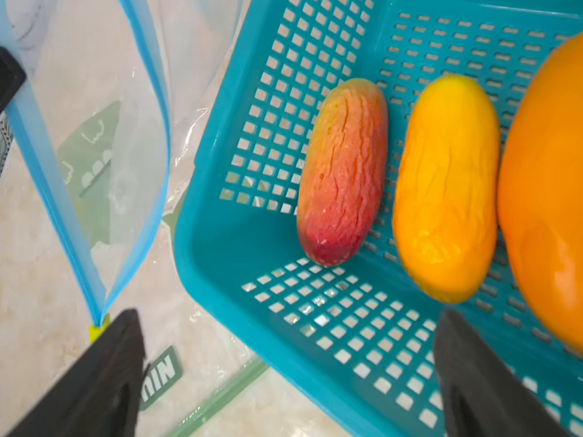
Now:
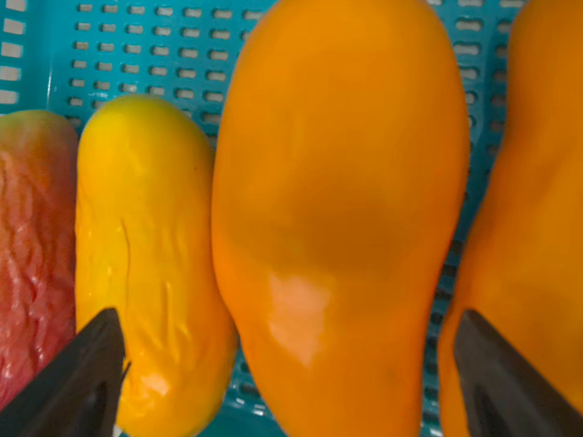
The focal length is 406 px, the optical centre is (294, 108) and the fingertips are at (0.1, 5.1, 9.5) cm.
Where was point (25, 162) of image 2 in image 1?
[372, 104]
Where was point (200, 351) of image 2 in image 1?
[486, 234]
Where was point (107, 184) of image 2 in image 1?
[439, 120]
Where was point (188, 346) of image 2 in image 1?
[480, 226]
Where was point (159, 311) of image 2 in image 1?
[466, 200]
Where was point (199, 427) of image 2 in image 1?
[469, 289]
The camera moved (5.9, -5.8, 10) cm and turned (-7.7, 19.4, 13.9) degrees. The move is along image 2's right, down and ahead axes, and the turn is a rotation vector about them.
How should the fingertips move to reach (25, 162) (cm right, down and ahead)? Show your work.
Same point in image 1: (372, 104)
Lens distortion: small
Without the rotation = (372, 104) rotated by (7.7, -19.4, -13.9) degrees = (224, 47)
Parallax in x = 224 - 25 = 199 px
Pixels from centre = 224 - 294 = -70 px
Depth = (focal length * move right - pixels from centre * move ahead) / parallax = (406 * 5.9 - (-70) * 10) / 199 = (2395.4 - (-700)) / 199 = 3095.4 / 199 = 15.6 cm
Right of the camera ~ -10.3 cm
Down from the camera ~ 1.9 cm
From the fingertips = (right, down, depth) - fingertips = (-10.3, 1.9, 15.6) - (0.1, 5.1, 9.5) = (-10.4, -3.2, 6.1) cm
If I closed now, would that point be between the fingertips? no
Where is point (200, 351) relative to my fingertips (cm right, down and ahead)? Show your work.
Same point in image 1: (486, 234)
Lens distortion: small
Without the rotation = (486, 234) rotated by (7.7, -19.4, -13.9) degrees = (349, 139)
Parallax in y = 139 - 351 = -212 px
Pixels from centre = 139 - 108 = 31 px
Depth = (focal length * move down - pixels from centre * move ahead) / parallax = (406 * (-5.8) - 31 * 10) / (-212) = (-2354.8 - 310) / (-212) = -2664.8 / (-212) = 12.6 cm
Right of the camera ~ -2.9 cm
Down from the camera ~ 7.1 cm
From the fingertips = (right, down, depth) - fingertips = (-2.9, 7.1, 12.6) - (0.1, 5.1, 9.5) = (-3.0, 2.0, 3.1) cm
If I closed now, would that point be between the fingertips? no
